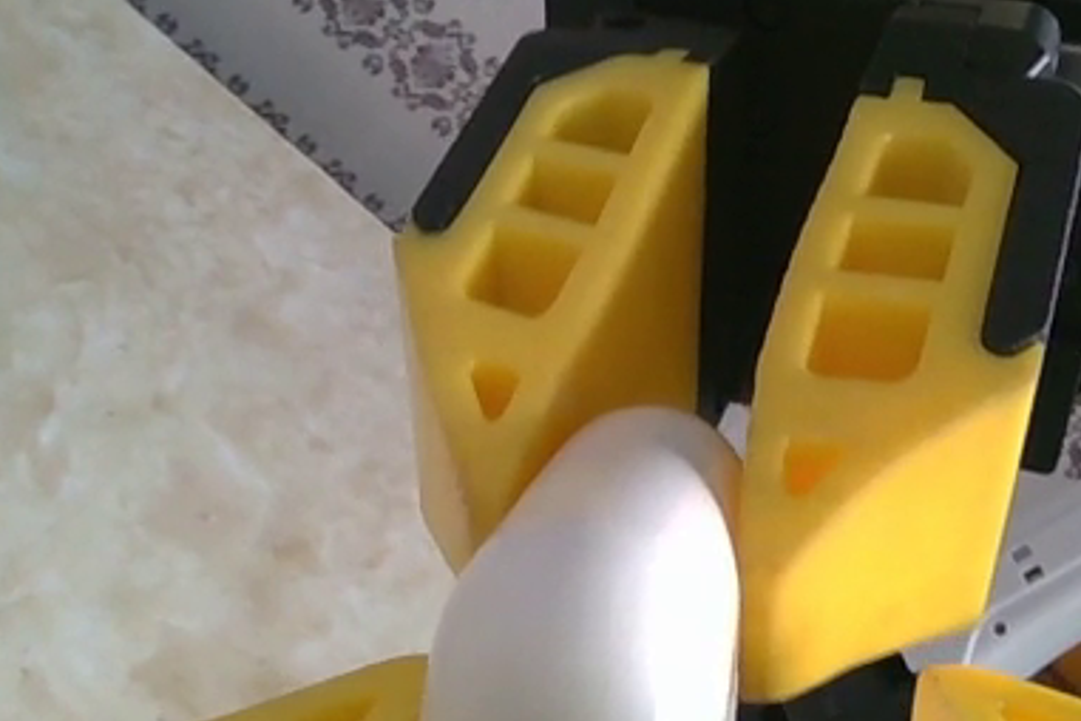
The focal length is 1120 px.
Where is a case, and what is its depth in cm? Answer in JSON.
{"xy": [591, 674], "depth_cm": 7.2}
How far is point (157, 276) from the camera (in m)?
0.531
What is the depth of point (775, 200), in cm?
15.4
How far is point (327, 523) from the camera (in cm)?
50.5
